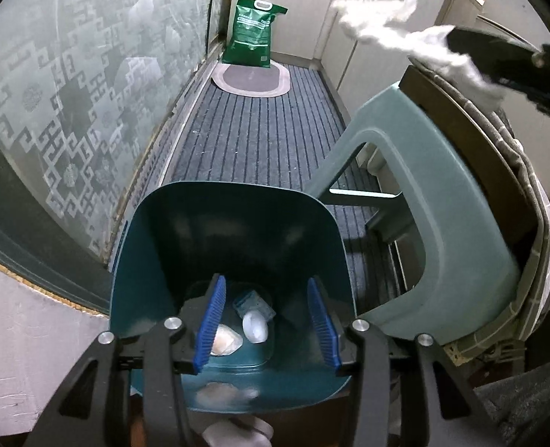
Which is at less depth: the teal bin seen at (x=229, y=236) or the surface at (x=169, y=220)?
The surface at (x=169, y=220).
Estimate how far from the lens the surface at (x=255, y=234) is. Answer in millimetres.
324mm.
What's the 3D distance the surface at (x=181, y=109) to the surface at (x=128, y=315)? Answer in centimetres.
61.1cm.
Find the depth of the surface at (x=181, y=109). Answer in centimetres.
58.8cm.
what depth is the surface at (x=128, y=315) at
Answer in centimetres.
18.1cm.
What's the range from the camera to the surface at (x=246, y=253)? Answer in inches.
14.6in.
